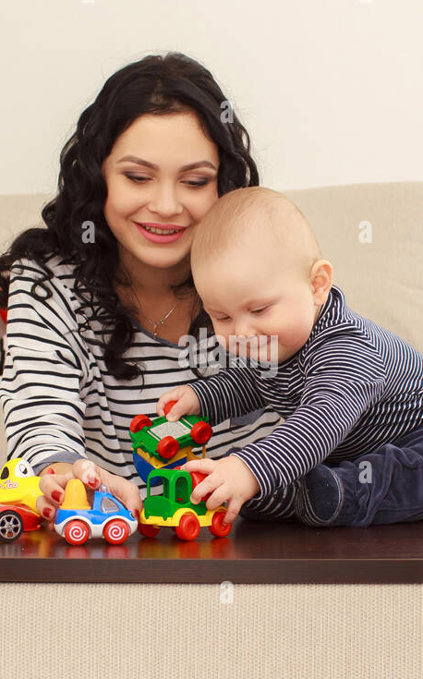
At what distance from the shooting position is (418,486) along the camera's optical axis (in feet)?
3.79

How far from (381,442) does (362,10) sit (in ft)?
6.05

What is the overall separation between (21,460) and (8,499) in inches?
2.6

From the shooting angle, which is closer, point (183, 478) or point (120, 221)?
point (183, 478)

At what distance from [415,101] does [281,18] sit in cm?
40

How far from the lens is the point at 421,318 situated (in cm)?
237

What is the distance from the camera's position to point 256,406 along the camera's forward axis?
4.22 feet

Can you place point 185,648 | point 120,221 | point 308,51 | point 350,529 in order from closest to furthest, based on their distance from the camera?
point 185,648
point 350,529
point 120,221
point 308,51

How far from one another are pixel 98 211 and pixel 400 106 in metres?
1.59

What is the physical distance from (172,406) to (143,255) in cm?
22

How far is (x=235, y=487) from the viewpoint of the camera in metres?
1.03

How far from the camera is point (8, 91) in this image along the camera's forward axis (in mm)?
2931

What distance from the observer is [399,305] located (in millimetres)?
2374

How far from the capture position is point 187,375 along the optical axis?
1.42 metres

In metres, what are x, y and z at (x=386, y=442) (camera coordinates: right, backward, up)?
(0.20, -1.24, -0.12)

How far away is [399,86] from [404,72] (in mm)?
36

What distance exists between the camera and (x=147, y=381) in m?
1.42

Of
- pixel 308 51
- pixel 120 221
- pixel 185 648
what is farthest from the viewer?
pixel 308 51

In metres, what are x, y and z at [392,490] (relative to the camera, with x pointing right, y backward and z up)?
(0.19, -1.15, -0.16)

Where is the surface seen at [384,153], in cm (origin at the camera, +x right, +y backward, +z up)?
(44, -280, 47)

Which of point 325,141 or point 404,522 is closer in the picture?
point 404,522

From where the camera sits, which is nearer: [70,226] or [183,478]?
[183,478]

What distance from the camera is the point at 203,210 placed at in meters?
1.36
